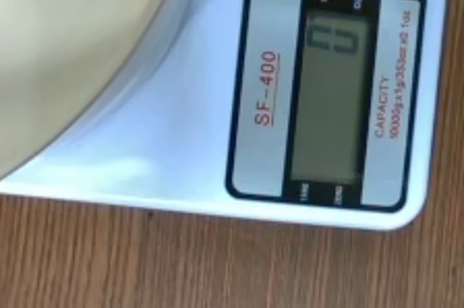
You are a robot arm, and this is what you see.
1. Suppose the image is mirrored across its vertical midline. Is the display then left or right of centre? Format: JSON
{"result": "left"}
2. Sorting the image centre and the display by x descending, which comes first, the object or the centre? Format: JSON
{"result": "the object"}
